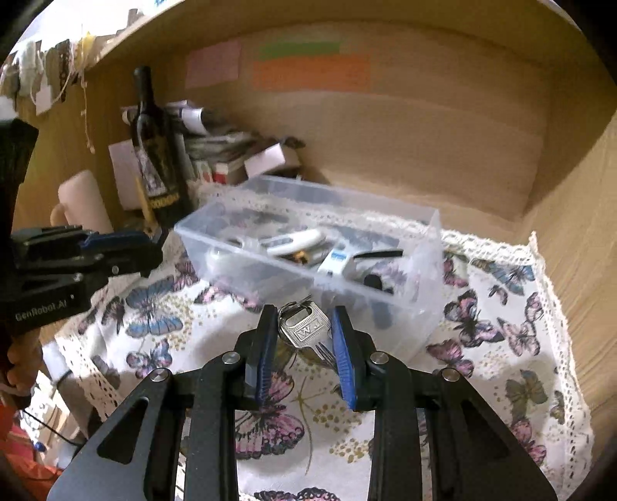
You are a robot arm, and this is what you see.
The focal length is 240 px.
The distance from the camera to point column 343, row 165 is 39 centimetres.
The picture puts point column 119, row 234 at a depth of 14 centimetres.
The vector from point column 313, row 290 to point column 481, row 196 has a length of 35 centimetres.
